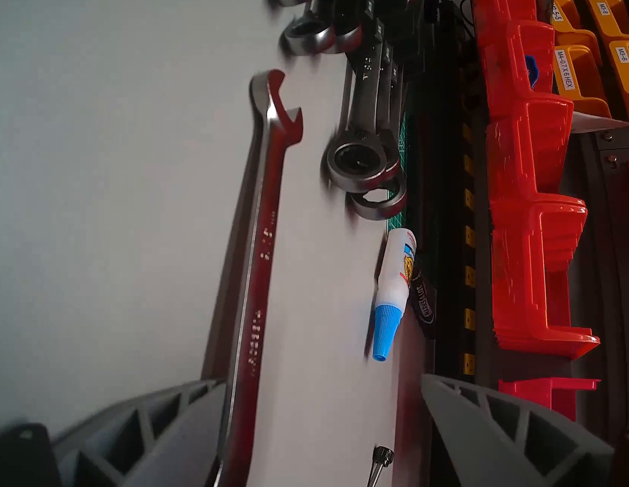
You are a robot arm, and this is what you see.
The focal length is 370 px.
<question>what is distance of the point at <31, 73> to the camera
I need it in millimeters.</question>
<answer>71</answer>
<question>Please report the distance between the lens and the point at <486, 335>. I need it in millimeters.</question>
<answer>504</answer>
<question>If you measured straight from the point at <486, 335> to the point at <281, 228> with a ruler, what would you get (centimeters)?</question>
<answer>45.8</answer>
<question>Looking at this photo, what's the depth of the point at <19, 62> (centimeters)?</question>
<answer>6.8</answer>
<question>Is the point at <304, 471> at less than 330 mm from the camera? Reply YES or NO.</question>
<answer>YES</answer>
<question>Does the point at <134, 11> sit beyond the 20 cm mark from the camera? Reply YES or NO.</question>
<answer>NO</answer>
